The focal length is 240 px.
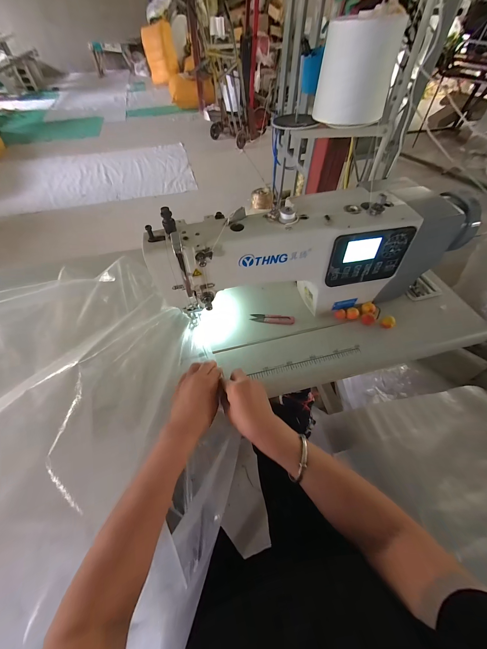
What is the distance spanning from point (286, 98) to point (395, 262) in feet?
5.504

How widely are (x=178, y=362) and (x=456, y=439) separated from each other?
763 mm

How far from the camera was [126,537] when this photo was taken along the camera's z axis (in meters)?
0.281

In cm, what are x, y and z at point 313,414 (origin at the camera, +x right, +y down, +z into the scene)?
(29.0, 37.0, 99.5)

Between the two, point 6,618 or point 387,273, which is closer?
point 6,618

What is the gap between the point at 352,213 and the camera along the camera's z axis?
0.412m

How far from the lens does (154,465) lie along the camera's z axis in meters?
0.324

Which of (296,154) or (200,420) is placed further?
(296,154)

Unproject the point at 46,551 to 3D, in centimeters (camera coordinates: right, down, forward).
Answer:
(-26.2, 30.2, 32.1)

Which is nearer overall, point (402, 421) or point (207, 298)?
point (207, 298)

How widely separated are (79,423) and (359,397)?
0.997 m

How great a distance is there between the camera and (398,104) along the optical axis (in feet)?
1.852

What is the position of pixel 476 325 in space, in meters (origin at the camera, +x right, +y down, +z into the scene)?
(0.516, 0.002, 0.534)

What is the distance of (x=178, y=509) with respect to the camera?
17.32 inches

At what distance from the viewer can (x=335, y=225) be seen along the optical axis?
0.392m

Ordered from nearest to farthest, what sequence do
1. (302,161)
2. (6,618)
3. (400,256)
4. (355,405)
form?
1. (6,618)
2. (400,256)
3. (355,405)
4. (302,161)

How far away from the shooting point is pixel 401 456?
0.631 metres

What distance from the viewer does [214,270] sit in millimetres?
400

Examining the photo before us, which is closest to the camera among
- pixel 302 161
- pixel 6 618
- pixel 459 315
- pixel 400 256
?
pixel 6 618

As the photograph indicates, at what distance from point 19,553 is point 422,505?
762 millimetres

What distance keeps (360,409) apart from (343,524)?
1.473ft

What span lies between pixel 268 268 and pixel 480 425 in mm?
766

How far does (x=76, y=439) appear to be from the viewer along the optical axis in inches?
14.61
